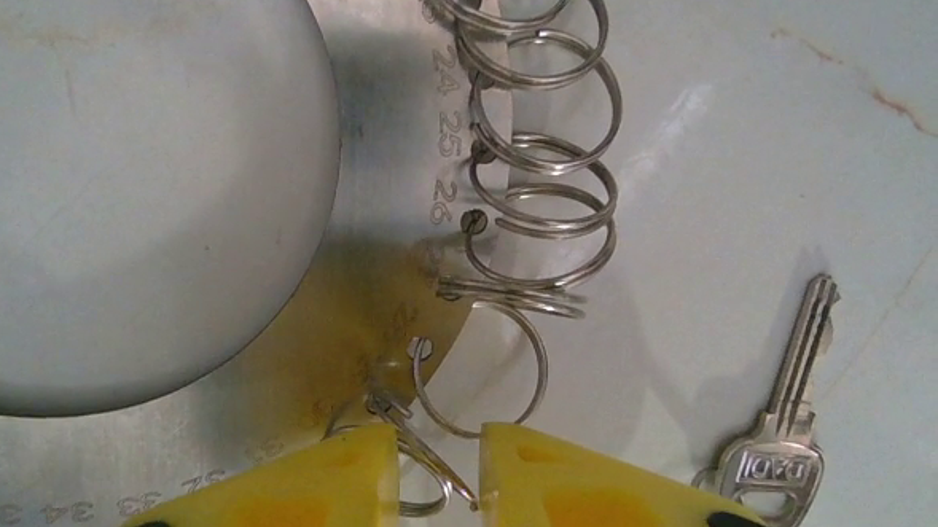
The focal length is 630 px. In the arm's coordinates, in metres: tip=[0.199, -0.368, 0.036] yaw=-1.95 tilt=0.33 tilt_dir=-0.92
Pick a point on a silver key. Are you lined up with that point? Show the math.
Silver key: at (776, 460)
Spot straight below the gripper: (424, 409)
Gap right in the image ≈ 0.068 m
Gap up in the image ≈ -0.018 m
Image right, in the arm's axes = (cos(yaw), sin(yaw)) = (cos(-1.95), sin(-1.95)) = (-0.370, -0.929)
Image up, in the arm's axes = (-sin(yaw), cos(yaw)) = (0.929, -0.370)
Move = gap right × image right + gap up × image up = 0.068 × (-0.370, -0.929) + (-0.018) × (0.929, -0.370) = (-0.042, -0.057) m
Target = tip + move = (0.199, -0.368) + (-0.042, -0.057) = (0.157, -0.425) m
Length of the move = √((-0.042)² + (-0.057)²) = 0.071 m
Lined up (within 0.02 m)? 0.071 ≥ 0.02, so no
